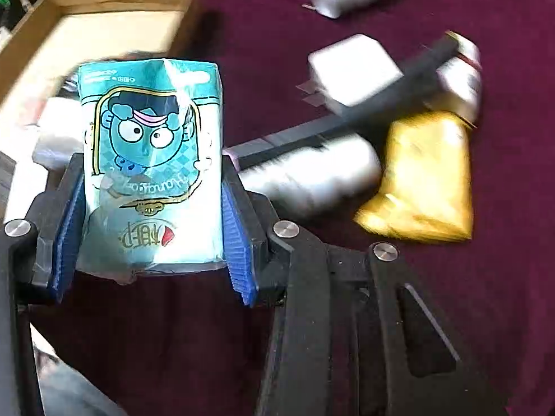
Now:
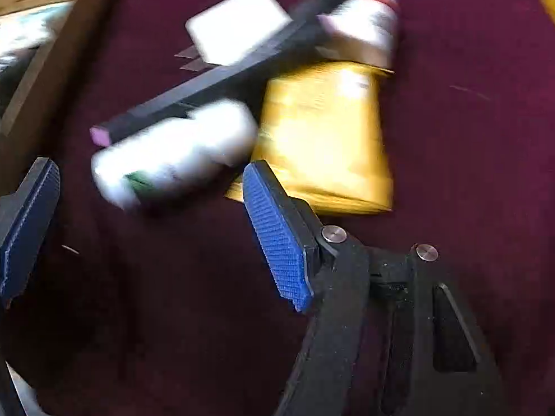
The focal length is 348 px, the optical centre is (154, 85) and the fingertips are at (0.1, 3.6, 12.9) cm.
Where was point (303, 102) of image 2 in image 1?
[416, 145]
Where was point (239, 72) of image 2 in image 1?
[369, 114]
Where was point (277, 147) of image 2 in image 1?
[397, 182]
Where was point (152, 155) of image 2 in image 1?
[292, 180]
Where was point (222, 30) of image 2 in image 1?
[342, 70]
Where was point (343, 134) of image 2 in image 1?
[446, 175]
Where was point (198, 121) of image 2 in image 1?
[332, 153]
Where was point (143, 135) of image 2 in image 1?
[283, 161]
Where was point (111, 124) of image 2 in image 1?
[248, 146]
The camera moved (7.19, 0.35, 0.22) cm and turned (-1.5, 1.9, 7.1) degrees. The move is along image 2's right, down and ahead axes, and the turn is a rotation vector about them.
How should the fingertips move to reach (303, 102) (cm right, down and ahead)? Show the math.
Same point in image 1: (416, 145)
Lens distortion: too large to triangulate
Estimated depth ≈ 14.9 cm
Right of the camera ≈ 6.8 cm
Down from the camera ≈ 0.8 cm
From the fingertips = (right, down, depth) - fingertips = (6.8, 0.8, 14.9) - (0.1, 3.6, 12.9) = (6.7, -2.8, 2.0) cm
Between the fingers? no
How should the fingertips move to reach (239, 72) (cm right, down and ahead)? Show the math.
Same point in image 1: (369, 114)
Lens distortion: too large to triangulate
Estimated depth ≈ 16.5 cm
Right of the camera = (x - centre x) · depth / focal length = (239 - 154) · 16.5 / 348 = 4.0 cm
Down from the camera = (y - centre y) · depth / focal length = (72 - 85) · 16.5 / 348 = -0.6 cm
From the fingertips = (right, down, depth) - fingertips = (4.0, -0.6, 16.5) - (0.1, 3.6, 12.9) = (3.9, -4.2, 3.6) cm
Between the fingers? no
